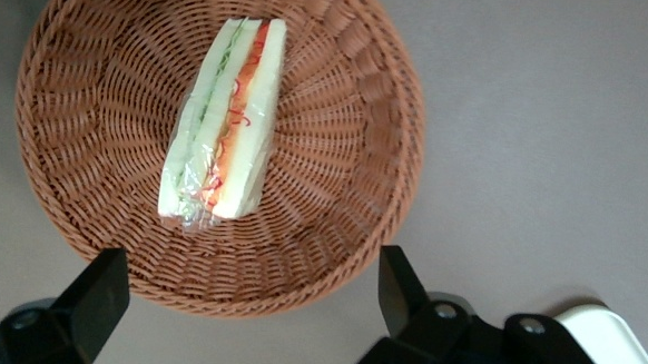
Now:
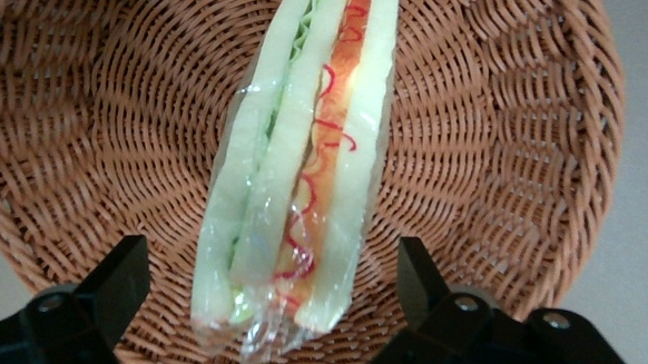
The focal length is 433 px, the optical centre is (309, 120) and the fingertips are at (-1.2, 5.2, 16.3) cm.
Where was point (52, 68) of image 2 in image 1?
[73, 86]
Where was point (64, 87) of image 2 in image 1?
[80, 98]
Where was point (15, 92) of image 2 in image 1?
[50, 103]
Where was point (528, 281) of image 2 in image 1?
[381, 210]
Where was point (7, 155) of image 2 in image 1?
[45, 143]
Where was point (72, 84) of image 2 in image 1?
[85, 96]
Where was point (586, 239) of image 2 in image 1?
[410, 180]
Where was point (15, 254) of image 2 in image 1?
[51, 208]
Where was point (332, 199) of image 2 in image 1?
[234, 150]
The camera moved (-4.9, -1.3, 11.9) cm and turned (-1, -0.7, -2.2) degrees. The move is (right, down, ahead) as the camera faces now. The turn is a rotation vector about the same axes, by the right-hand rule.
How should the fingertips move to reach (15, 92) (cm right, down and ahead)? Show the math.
Same point in image 1: (50, 103)
Lens distortion: small
With the camera's turn undone = (50, 103) rotated by (1, 0.7, 2.2) degrees = (58, 86)
Parallax in x = 58 - 15 = 43 px
Pixels from centre = 58 - 309 = -251 px
Depth = (focal length * move right - pixels from centre * move ahead) / parallax = (433 * (-4.9) - (-251) * 11.9) / 43 = (-2121.7 - (-2986.9)) / 43 = 865.2 / 43 = 20.1 cm
Right of the camera ~ -13.8 cm
Down from the camera ~ -1.3 cm
From the fingertips = (right, down, depth) - fingertips = (-13.8, -1.3, 20.1) - (-1.2, 5.2, 16.3) = (-12.6, -6.5, 3.8) cm
Between the fingers? no
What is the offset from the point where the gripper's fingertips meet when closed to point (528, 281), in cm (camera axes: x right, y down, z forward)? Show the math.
Same point in image 1: (381, 210)
Lens distortion: small
With the camera's turn undone = (381, 210) rotated by (1, 0.7, 2.2) degrees = (383, 205)
Parallax in x = 383 - 528 = -145 px
Pixels from centre = 383 - 309 = 74 px
Depth = (focal length * move right - pixels from centre * move ahead) / parallax = (433 * (-4.9) - 74 * 11.9) / (-145) = (-2121.7 - 880.6) / (-145) = -3002.3 / (-145) = 20.7 cm
Right of the camera = (x - centre x) * depth / focal length = (528 - 309) * 20.7 / 433 = 10.5 cm
Down from the camera = (y - centre y) * depth / focal length = (281 - 120) * 20.7 / 433 = 7.7 cm
From the fingertips = (right, down, depth) - fingertips = (10.5, 7.7, 20.7) - (-1.2, 5.2, 16.3) = (11.7, 2.5, 4.4) cm
Between the fingers? no
